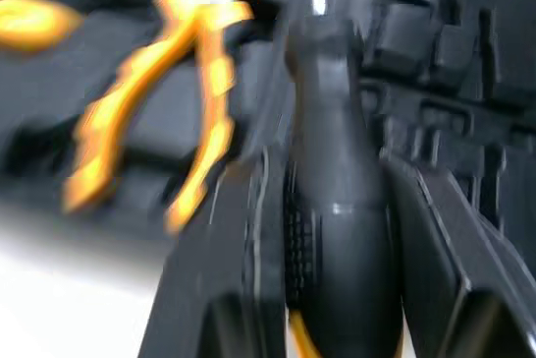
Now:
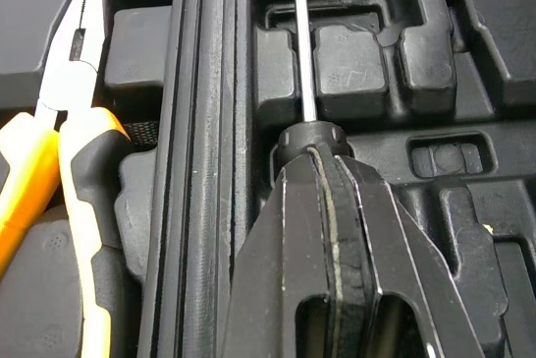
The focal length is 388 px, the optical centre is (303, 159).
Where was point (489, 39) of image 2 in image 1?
[495, 52]
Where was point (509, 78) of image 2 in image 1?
[498, 81]
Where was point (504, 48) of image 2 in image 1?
[502, 61]
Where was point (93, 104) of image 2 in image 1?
[233, 0]
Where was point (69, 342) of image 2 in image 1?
[197, 136]
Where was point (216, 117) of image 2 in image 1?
hidden
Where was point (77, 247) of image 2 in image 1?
[212, 84]
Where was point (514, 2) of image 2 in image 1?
[520, 35]
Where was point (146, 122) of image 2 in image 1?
[258, 25]
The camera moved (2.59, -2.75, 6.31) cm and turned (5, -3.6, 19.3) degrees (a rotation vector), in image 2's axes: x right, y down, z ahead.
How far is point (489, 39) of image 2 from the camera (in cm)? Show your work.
Same point in image 1: (495, 52)
Lens distortion: small
Corrected for the turn = (495, 52) rotated by (-5, 3.6, -19.3) degrees = (479, 23)
Shift in y = 23 − 39 = -16 px
Pixels from centre = 23 − 159 = -136 px
Depth = (focal length × move down − pixels from centre × move ahead) / shift = (388 × (-2.75) − (-136) × 6.31) / (-16) = (-1067 − (-858.16)) / (-16) = -208.84 / (-16) = 13.1 cm
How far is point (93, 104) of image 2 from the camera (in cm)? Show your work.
Same point in image 1: (233, 0)
Lens distortion: small
Corrected for the turn = (233, 0) rotated by (-5, 3.6, -19.3) degrees = (218, 66)
Shift in x = 218 − 93 = 125 px
Pixels from centre = 218 − 303 = -85 px
Depth = (focal length × move right − pixels from centre × move ahead) / shift = (388 × 2.59 − (-85) × 6.31) / 125 = (1004.92 − (-536.35)) / 125 = 1541.27 / 125 = 12.3 cm
